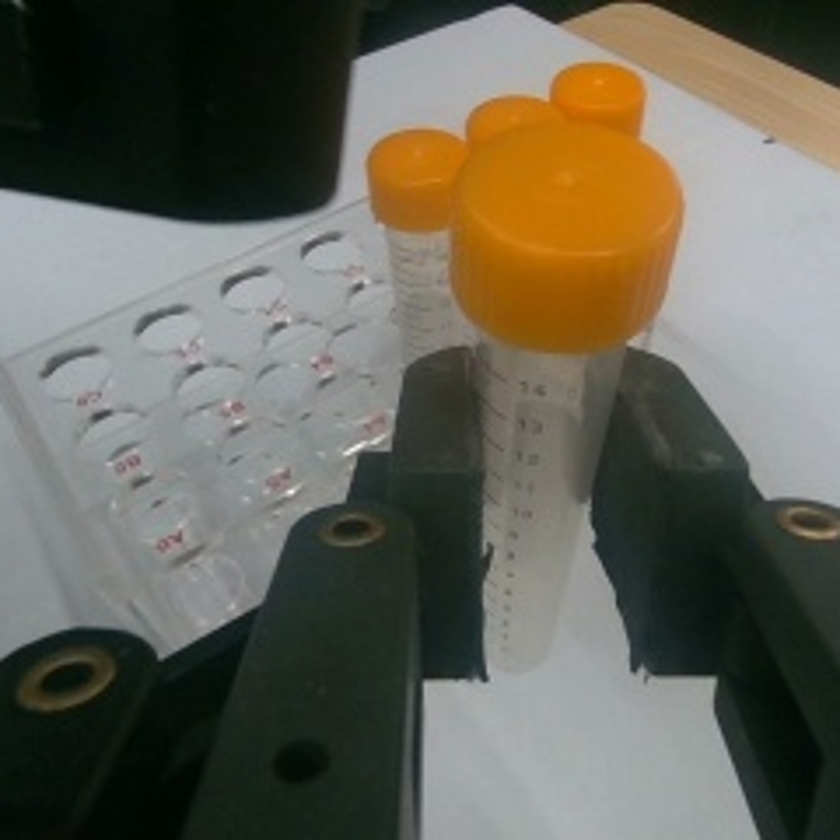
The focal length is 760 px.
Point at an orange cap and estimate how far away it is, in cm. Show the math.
Location: (418, 155)
Edges: (418, 131), (418, 229)
Apparent span = 229 - 131 = 98 px
True span ≈ 2.0 cm
Distance from the camera = focal length * true span / apparent span = 760 * 2.0 / 98 = 15.5 cm
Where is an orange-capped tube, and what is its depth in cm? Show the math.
Location: (600, 92)
Edges: (553, 82), (641, 104)
Apparent span = sqrt((641 - 553)^2 + (104 - 82)^2) = 91 px
True span ≈ 2.0 cm
Distance from the camera = focal length * true span / apparent span = 760 * 2.0 / 91 = 16.7 cm
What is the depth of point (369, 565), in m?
0.067
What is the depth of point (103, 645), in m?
0.062
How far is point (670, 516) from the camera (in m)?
0.077
